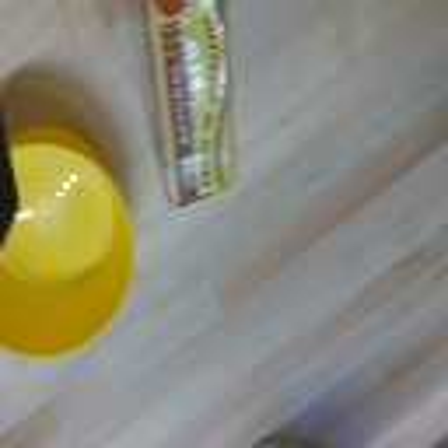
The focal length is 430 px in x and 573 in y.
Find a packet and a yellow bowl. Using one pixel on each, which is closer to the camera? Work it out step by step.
Packet: pixel (190, 61), depth ~ 19.8 cm
Yellow bowl: pixel (43, 316), depth ~ 33.0 cm
Compare the depths: 19.8 < 33.0
Closer: packet
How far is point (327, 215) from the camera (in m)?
0.407
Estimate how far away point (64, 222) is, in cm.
33.3
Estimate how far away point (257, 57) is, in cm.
33.1
